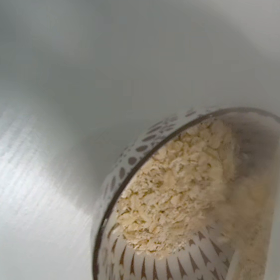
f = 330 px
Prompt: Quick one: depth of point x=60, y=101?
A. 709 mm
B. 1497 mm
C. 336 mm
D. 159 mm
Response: D

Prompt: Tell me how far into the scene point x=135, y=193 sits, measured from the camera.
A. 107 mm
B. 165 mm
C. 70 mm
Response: B

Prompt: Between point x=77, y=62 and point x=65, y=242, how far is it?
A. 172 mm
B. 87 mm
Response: B

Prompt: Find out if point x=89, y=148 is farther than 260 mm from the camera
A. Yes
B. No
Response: B

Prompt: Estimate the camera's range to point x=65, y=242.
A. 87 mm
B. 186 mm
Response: B

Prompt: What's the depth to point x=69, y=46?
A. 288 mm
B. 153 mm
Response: B

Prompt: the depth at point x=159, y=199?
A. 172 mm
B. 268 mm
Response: A

